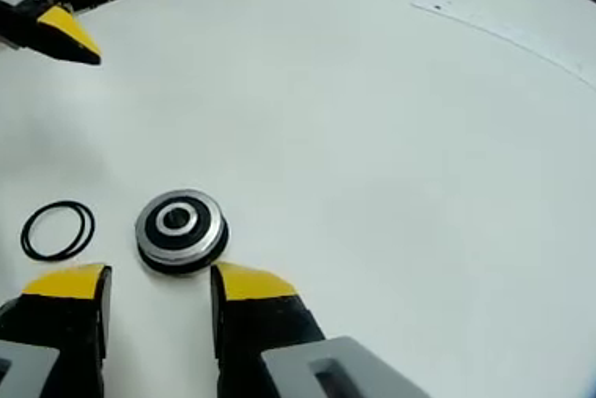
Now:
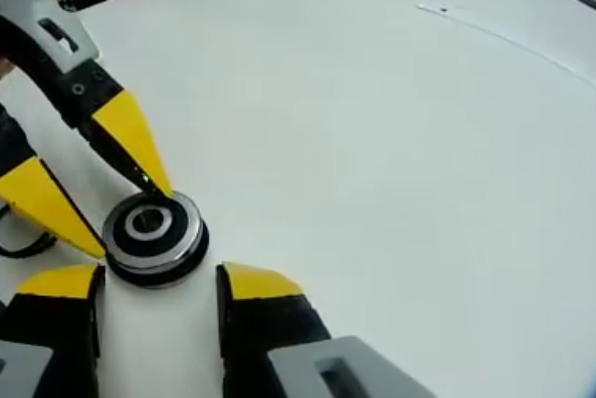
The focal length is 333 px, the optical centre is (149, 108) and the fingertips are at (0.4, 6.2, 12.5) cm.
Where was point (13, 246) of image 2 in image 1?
[47, 250]
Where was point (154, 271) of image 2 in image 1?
[182, 262]
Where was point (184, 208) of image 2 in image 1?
[207, 206]
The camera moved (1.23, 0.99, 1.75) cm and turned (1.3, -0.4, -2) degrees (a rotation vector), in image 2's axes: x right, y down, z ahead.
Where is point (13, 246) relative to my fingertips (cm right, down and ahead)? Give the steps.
Same point in image 1: (47, 250)
Lens distortion: too large to triangulate
Depth by eye ~ 15.5 cm
Right of the camera ~ -7.2 cm
Down from the camera ~ 7.3 cm
Offset = (right, down, depth) - fingertips = (-7.2, 7.3, 15.5) - (0.4, 6.2, 12.5) = (-7.6, 1.1, 3.0) cm
Is that point where the fingertips would close? no
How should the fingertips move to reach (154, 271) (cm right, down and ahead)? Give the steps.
Same point in image 1: (182, 262)
Lens distortion: too large to triangulate
Depth by eye ~ 11.6 cm
Right of the camera ~ 0.2 cm
Down from the camera ~ 6.2 cm
Offset = (right, down, depth) - fingertips = (0.2, 6.2, 11.6) - (0.4, 6.2, 12.5) = (-0.2, 0.0, -0.9) cm
Is that point where the fingertips would close? yes
